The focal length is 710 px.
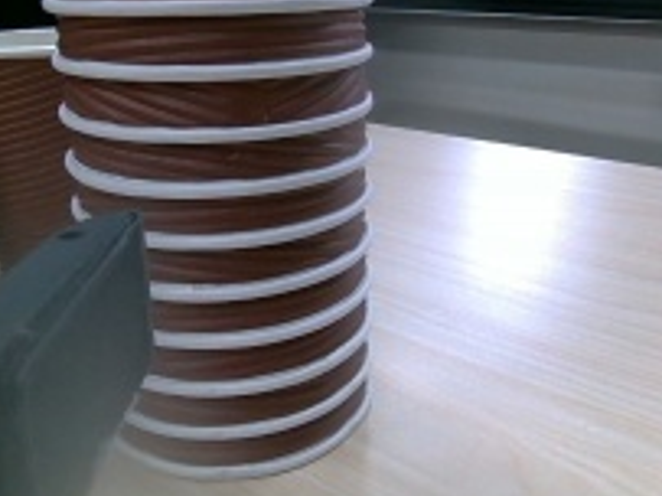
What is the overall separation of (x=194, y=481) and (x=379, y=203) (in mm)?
252

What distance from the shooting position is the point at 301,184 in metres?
0.178

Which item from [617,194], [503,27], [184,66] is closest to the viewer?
[184,66]

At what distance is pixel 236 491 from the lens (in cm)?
19.8

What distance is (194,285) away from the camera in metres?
0.180

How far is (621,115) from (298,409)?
4.649 feet

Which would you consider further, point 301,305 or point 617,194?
point 617,194

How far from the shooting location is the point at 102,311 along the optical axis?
0.087 metres

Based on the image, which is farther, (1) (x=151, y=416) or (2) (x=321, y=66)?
(1) (x=151, y=416)

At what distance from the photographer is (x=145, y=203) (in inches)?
6.91

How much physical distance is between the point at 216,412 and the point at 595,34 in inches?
56.54

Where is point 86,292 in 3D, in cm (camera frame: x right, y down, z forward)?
(-2.8, 0.5, 8.2)

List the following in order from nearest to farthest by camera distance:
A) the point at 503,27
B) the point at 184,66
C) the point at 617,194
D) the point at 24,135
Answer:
the point at 184,66 < the point at 24,135 < the point at 617,194 < the point at 503,27

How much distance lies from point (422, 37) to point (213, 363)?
1.590 metres

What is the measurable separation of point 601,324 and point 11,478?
0.254 meters

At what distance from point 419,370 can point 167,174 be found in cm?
12.4

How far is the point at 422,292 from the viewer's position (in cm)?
31.3

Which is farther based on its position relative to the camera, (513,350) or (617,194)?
(617,194)

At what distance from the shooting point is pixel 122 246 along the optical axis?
0.094 metres

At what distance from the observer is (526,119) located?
156.6 centimetres

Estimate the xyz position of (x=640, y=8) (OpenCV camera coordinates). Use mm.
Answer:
(589, -456, 1290)

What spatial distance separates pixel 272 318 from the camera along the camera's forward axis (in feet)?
0.617

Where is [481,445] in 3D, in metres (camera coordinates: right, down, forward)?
(0.045, 0.059, 0.214)
